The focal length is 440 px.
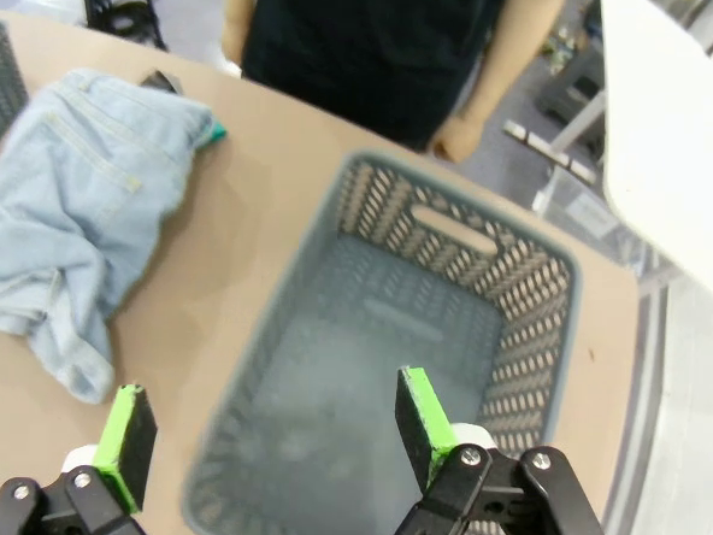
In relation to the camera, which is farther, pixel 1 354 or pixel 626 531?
pixel 626 531

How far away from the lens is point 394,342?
40.7cm

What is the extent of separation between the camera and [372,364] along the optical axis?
0.395 metres

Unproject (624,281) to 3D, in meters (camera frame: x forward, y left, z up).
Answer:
(0.503, -0.354, -0.016)

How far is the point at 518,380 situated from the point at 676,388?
1475 millimetres

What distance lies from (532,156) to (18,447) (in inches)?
75.50

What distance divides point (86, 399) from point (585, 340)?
1.684 feet

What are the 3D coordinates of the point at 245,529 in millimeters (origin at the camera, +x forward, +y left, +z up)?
(258, 78, -181)

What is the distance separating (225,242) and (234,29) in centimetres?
43.4

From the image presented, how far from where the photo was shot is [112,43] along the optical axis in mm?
491

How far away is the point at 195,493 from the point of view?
8.90 inches

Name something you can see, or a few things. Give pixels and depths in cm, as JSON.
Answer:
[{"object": "denim", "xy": [74, 184], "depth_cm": 31.6}, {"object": "white table", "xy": [682, 160], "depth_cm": 68.2}]

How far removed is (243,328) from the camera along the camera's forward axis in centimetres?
38.6

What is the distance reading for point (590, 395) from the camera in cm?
42.9

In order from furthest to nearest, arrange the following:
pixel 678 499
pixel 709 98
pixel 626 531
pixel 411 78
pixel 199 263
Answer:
pixel 626 531, pixel 678 499, pixel 709 98, pixel 411 78, pixel 199 263

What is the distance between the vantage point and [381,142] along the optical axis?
50.0 centimetres

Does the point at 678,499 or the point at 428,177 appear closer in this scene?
the point at 428,177

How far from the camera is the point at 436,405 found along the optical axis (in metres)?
0.112
